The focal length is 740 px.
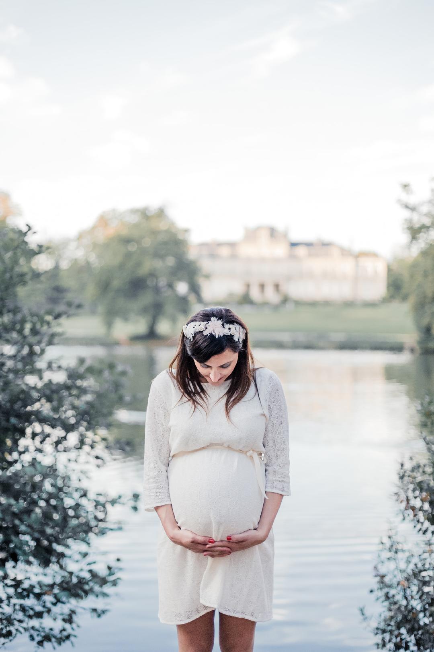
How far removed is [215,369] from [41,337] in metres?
1.97

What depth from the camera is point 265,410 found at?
6.86ft

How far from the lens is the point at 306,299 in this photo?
57.8 metres

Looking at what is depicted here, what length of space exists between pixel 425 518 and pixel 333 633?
2.62 ft

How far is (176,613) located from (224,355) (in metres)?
0.73

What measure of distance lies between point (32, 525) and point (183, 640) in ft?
4.22

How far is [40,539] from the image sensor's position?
3354mm

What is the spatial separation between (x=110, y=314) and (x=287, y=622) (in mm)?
33565

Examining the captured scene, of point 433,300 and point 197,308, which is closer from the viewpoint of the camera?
point 433,300

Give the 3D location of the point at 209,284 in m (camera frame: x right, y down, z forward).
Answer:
(-0.67, -3.53, 62.91)

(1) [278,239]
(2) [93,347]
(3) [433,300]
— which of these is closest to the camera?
(3) [433,300]

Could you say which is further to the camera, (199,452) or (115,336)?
(115,336)

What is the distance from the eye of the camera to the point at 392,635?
10.9 feet

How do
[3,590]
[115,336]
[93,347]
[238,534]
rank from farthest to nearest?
[115,336]
[93,347]
[3,590]
[238,534]

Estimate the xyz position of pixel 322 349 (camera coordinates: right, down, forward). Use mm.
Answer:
(3835, 873, 27016)

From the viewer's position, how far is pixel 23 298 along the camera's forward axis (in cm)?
425

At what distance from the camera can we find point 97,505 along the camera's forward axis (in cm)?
347

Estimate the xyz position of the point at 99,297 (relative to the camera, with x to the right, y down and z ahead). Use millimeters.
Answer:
(-5905, -1428, 37312)

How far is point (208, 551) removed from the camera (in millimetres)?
2008

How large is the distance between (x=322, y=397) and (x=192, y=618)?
11.7 m

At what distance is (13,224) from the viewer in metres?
4.07

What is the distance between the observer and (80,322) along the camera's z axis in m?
44.8

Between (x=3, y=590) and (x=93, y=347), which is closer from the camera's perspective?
(x=3, y=590)
